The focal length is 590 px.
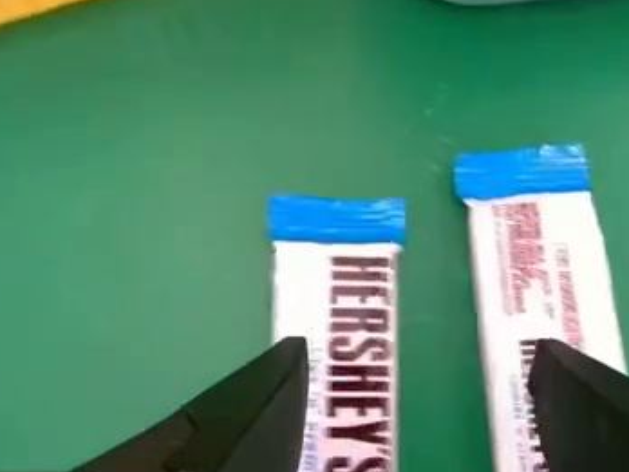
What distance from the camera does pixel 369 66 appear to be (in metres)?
0.158

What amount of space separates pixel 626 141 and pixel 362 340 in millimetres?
85

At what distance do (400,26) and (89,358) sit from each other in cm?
11.7

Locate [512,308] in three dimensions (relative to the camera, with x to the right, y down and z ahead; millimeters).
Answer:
(46, 17, 133)

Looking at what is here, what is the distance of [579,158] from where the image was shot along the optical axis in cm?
14.4

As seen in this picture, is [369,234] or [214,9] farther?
[214,9]

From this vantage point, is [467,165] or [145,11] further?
[145,11]

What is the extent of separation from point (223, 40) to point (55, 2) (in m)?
0.047

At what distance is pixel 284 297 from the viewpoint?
140 millimetres

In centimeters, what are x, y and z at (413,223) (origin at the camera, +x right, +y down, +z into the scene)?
(2.5, -0.3, 14.6)

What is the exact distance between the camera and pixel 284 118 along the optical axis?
6.14 inches

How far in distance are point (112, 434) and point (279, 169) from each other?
76mm

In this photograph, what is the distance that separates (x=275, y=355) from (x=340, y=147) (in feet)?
0.234

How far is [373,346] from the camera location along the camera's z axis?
134 millimetres

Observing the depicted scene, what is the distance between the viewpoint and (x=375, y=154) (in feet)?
0.497

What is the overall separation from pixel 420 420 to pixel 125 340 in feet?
0.241

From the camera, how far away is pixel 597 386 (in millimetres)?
80

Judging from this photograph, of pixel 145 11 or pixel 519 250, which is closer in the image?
pixel 519 250

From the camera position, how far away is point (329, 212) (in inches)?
5.78

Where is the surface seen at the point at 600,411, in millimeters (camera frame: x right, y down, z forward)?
(39, 24, 76)

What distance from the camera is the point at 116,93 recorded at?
162 millimetres
